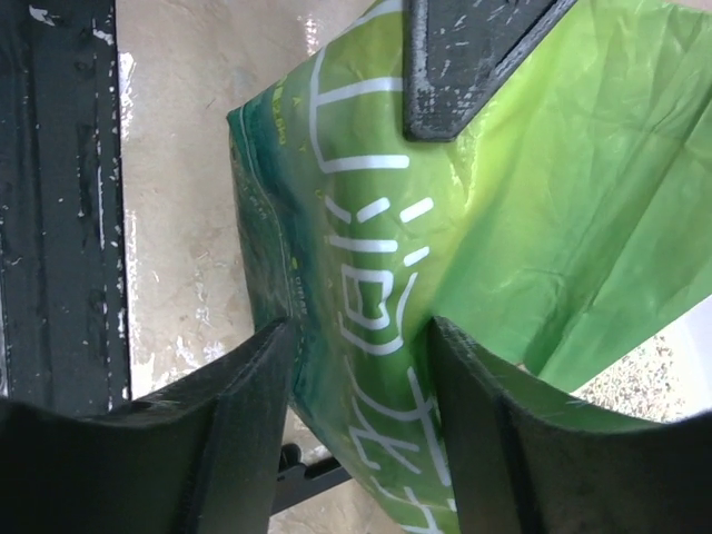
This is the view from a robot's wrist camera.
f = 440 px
- Now find how far the surface at (435, 268) is from the surface at (94, 180).
- approx. 9.1 in
- Which is at less depth: the surface at (94, 180) or the surface at (304, 167)?
- the surface at (304, 167)
- How far into the scene is the surface at (162, 132), counting from the camera?
- approx. 10.5 in
- Give me the range from the camera to the surface at (579, 149).
- approx. 5.4 in
- I'd like the distance from the camera to the surface at (286, 460).
- approx. 4.3 in
- Report the depth value at the surface at (435, 268).
- approx. 4.7 in
- So how far away from us is the surface at (215, 234) in this picture?
- approx. 11.1 in
